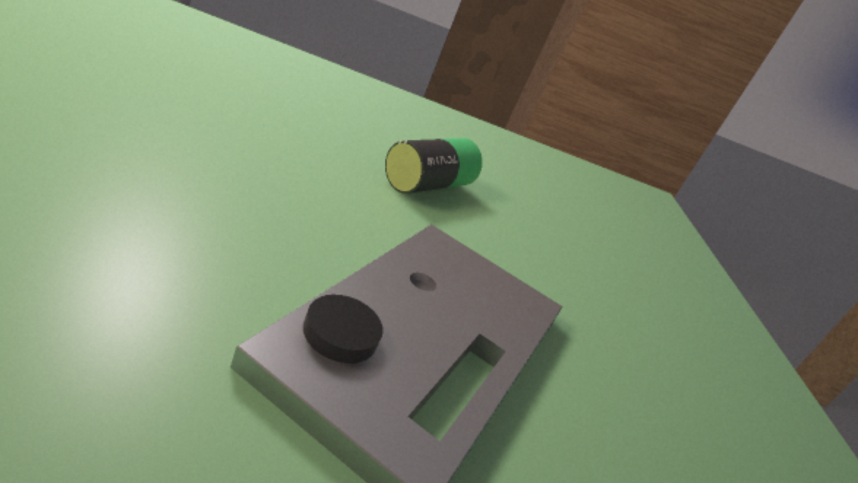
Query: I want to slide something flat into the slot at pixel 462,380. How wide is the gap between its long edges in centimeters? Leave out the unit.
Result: 1.3
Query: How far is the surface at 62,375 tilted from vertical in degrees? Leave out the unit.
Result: 90
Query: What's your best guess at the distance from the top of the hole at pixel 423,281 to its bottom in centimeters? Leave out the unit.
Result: 0.5
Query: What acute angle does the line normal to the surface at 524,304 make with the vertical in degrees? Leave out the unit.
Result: 0
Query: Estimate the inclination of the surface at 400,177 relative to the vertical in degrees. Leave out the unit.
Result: 0
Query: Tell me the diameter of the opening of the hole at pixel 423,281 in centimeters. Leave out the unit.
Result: 1.3
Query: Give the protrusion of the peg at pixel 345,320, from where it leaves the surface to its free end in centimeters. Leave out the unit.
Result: 0.7
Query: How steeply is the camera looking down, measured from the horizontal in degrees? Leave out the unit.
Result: 29
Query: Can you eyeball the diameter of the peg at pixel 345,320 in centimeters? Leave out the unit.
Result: 3.0
